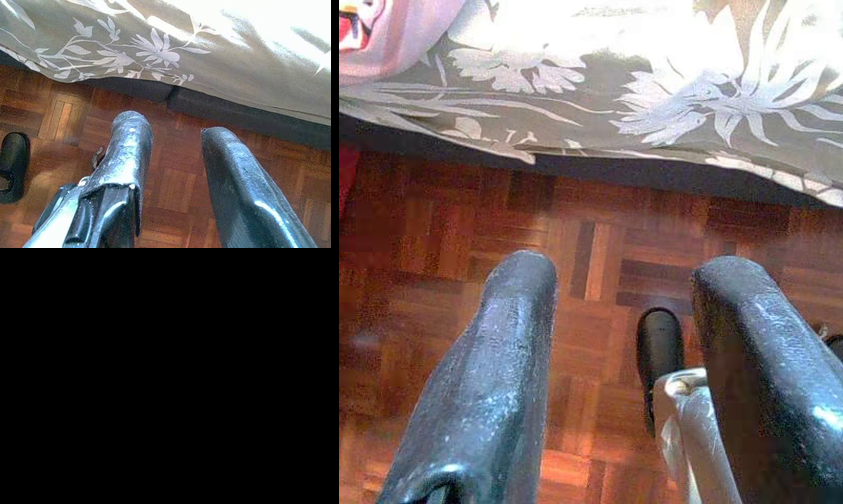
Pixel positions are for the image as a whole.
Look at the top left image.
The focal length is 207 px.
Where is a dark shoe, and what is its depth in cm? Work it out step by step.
Pixel: (13, 165)
Opposite edges: (14, 132), (14, 202)
Span in the image = 202 - 132 = 70 px
Actual span ~ 21.7 cm
Depth = focal length * actual span / span in the image = 207 * 21.7 / 70 = 64.2 cm
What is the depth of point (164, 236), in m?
0.740
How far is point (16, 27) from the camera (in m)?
0.309
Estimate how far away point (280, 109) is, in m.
0.471
